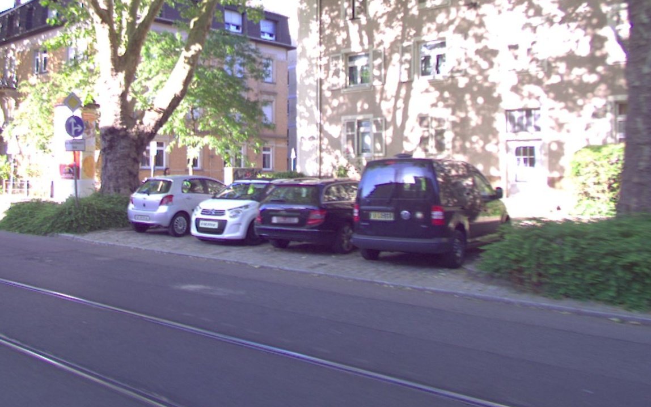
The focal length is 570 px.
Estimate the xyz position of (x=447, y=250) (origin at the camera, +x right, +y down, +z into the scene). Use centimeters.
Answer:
(186, 70, 935)

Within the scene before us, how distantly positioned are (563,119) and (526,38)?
10.2 feet

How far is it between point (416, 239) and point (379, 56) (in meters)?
16.0

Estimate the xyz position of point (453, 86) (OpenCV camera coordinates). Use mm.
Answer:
(4833, -4396, 22498)

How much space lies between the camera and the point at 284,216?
10.8 m

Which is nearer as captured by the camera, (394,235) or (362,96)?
(394,235)

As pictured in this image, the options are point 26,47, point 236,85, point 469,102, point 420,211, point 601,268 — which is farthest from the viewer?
point 26,47

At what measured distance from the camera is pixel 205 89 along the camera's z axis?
84.5 ft

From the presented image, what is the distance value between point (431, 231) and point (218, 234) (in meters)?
4.72

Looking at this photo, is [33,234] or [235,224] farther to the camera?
[33,234]

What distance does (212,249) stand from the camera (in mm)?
11944

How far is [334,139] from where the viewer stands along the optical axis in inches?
1001

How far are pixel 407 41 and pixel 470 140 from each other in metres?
4.67

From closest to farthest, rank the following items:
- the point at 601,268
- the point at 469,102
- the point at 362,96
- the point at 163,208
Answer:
the point at 601,268 < the point at 163,208 < the point at 469,102 < the point at 362,96

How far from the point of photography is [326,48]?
25385 millimetres

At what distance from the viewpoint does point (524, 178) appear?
70.9 ft

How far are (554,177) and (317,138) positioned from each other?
974 centimetres

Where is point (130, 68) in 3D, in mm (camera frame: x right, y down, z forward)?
(-5818, -3922, 16079)

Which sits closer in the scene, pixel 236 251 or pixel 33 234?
pixel 236 251

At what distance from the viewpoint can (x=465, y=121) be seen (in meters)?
22.4

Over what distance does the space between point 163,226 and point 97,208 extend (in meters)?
2.48

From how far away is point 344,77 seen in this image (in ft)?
82.1

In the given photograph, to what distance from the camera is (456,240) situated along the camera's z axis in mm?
9425
